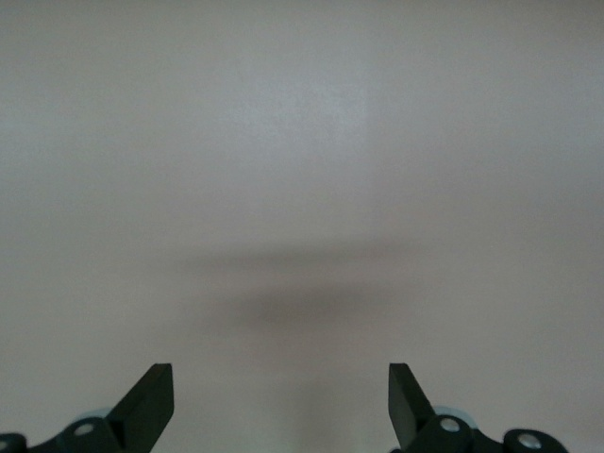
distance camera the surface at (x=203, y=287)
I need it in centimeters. about 60.7 centimeters
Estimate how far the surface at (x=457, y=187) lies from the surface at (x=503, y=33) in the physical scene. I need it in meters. about 0.236 meters
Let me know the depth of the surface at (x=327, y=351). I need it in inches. about 24.7 inches
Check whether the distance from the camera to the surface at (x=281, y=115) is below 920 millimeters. yes
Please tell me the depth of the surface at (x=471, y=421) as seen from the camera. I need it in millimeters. about 642 millimeters
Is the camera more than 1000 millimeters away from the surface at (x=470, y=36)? no
